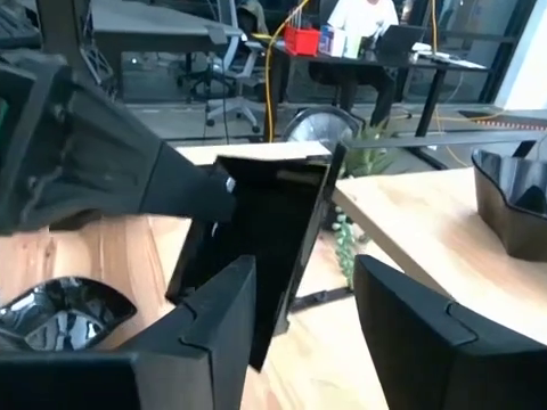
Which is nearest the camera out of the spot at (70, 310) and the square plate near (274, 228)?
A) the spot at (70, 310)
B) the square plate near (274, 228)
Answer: B)
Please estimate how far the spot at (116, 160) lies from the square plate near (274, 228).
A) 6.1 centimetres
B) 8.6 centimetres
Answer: A)
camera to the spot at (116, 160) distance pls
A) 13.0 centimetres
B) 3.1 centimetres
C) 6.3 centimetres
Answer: A)
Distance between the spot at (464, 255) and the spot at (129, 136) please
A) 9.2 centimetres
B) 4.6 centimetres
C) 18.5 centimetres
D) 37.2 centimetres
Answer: C)
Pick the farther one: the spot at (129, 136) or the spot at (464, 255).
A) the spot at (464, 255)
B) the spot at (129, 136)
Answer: A)
